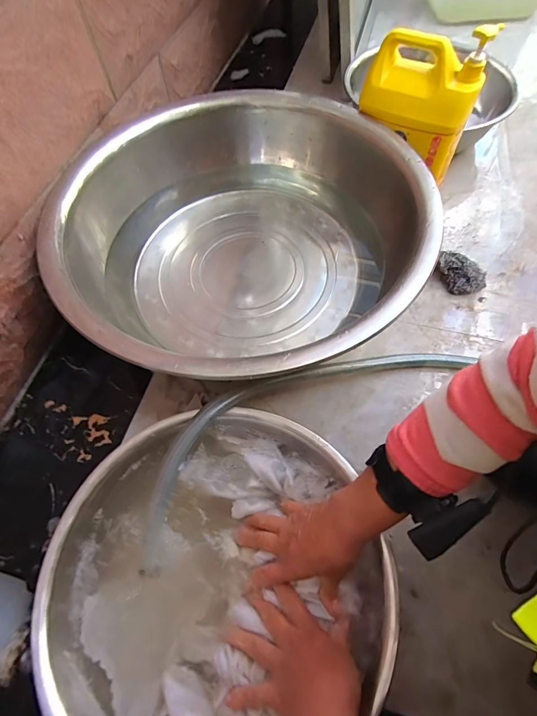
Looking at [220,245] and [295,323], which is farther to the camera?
[220,245]

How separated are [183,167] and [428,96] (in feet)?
1.535

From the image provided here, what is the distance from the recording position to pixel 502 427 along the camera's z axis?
277 millimetres

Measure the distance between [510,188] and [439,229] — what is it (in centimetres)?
50.3

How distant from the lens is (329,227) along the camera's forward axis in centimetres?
76.3

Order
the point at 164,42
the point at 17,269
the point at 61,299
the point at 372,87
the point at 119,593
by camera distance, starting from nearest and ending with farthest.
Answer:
the point at 119,593
the point at 61,299
the point at 17,269
the point at 372,87
the point at 164,42

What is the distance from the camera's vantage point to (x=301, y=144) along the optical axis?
0.763 metres

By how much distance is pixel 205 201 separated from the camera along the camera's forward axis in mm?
778

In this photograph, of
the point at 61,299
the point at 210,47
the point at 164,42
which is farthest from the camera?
the point at 210,47

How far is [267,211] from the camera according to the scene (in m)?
0.812

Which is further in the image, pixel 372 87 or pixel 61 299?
pixel 372 87

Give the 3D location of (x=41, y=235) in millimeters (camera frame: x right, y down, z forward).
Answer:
(-353, -190, 575)

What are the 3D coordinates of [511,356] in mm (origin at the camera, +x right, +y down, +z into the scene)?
(177, -1, 270)

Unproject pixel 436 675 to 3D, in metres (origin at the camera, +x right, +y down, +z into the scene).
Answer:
(0.205, 0.388, 0.452)

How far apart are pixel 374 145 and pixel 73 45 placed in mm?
540

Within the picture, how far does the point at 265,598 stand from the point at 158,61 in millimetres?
1059

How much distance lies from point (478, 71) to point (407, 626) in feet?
2.729

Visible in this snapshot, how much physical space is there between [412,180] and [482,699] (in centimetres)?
71.8

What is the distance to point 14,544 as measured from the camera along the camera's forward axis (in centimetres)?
54.2

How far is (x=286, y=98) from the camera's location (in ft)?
2.356

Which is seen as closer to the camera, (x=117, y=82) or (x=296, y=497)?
(x=296, y=497)

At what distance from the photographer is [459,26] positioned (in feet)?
4.163

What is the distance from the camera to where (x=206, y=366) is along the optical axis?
1.457 ft
